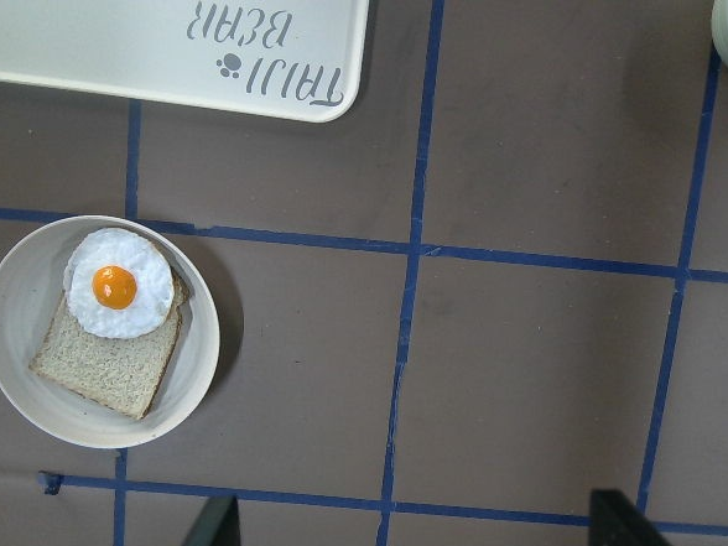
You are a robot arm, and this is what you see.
How far should the hand move laterally to line up with the bread at <115, 372>? Round it.

left by 0.23 m

How far does the hand need to go straight ahead to be even with the bread at <115, 372>? Round it.

~0.33 m

